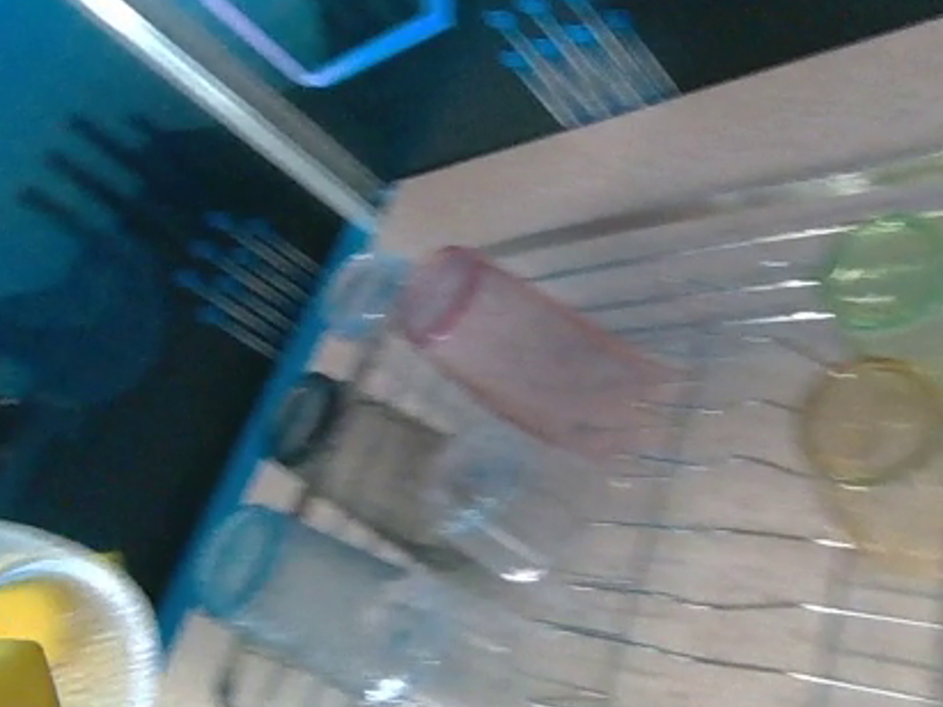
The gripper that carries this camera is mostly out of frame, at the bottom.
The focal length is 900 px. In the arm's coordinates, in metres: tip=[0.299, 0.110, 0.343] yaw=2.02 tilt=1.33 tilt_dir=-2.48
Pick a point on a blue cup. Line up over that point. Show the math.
Blue cup: at (244, 561)
Where the gripper would land: below the picture
Offset right in the picture ≈ -0.310 m
Offset up in the picture ≈ 0.215 m
Picture right, in the arm's axes = (cos(yaw), sin(yaw)) = (cos(2.02), sin(2.02)) = (-0.434, 0.901)
Picture up, in the arm's axes = (-sin(yaw), cos(yaw)) = (-0.901, -0.434)
Move = offset right × picture right + offset up × picture up = -0.310 × (-0.434, 0.901) + 0.215 × (-0.901, -0.434) = (-0.059, -0.373) m
Goal = tip + move = (0.299, 0.110) + (-0.059, -0.373) = (0.240, -0.263) m
Length of the move = √((-0.059)² + (-0.373)²) = 0.378 m
Lined up before moving (within 0.02 m)? 0.378 ≥ 0.02, so no
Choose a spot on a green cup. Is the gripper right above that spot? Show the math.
Green cup: at (891, 269)
Where the gripper would land: below the picture
Offset right in the picture ≈ 0.027 m
Offset up in the picture ≈ 0.241 m
Picture right, in the arm's axes = (cos(yaw), sin(yaw)) = (cos(2.02), sin(2.02)) = (-0.434, 0.901)
Picture up, in the arm's axes = (-sin(yaw), cos(yaw)) = (-0.901, -0.434)
Move = offset right × picture right + offset up × picture up = 0.027 × (-0.434, 0.901) + 0.241 × (-0.901, -0.434) = (-0.229, -0.080) m
Goal = tip + move = (0.299, 0.110) + (-0.229, -0.080) = (0.070, 0.030) m
Length of the move = √((-0.229)² + (-0.080)²) = 0.243 m
Lined up (within 0.02 m)? 0.243 ≥ 0.02, so no
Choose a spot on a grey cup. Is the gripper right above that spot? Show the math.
Grey cup: at (313, 416)
Where the gripper would land: below the picture
Offset right in the picture ≈ -0.268 m
Offset up in the picture ≈ 0.290 m
Picture right, in the arm's axes = (cos(yaw), sin(yaw)) = (cos(2.02), sin(2.02)) = (-0.434, 0.901)
Picture up, in the arm's axes = (-sin(yaw), cos(yaw)) = (-0.901, -0.434)
Move = offset right × picture right + offset up × picture up = -0.268 × (-0.434, 0.901) + 0.290 × (-0.901, -0.434) = (-0.145, -0.367) m
Goal = tip + move = (0.299, 0.110) + (-0.145, -0.367) = (0.154, -0.257) m
Length of the move = √((-0.145)² + (-0.367)²) = 0.395 m
Lined up (within 0.02 m)? 0.395 ≥ 0.02, so no
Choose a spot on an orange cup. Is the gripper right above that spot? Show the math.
Orange cup: at (868, 418)
Where the gripper would land: below the picture
Offset right in the picture ≈ -0.004 m
Offset up in the picture ≈ 0.182 m
Picture right, in the arm's axes = (cos(yaw), sin(yaw)) = (cos(2.02), sin(2.02)) = (-0.434, 0.901)
Picture up, in the arm's axes = (-sin(yaw), cos(yaw)) = (-0.901, -0.434)
Move = offset right × picture right + offset up × picture up = -0.004 × (-0.434, 0.901) + 0.182 × (-0.901, -0.434) = (-0.162, -0.083) m
Goal = tip + move = (0.299, 0.110) + (-0.162, -0.083) = (0.137, 0.027) m
Length of the move = √((-0.162)² + (-0.083)²) = 0.182 m
Lined up (within 0.02 m)? 0.182 ≥ 0.02, so no
